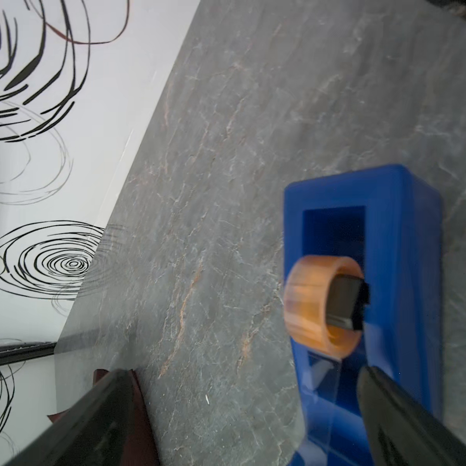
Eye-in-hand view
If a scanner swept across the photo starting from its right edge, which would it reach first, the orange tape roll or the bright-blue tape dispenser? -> The bright-blue tape dispenser
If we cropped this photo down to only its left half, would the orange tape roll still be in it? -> No
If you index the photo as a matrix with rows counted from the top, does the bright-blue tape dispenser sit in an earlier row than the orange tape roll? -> Yes
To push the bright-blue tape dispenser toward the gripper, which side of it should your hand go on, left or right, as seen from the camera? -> Right
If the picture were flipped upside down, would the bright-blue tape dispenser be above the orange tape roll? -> No
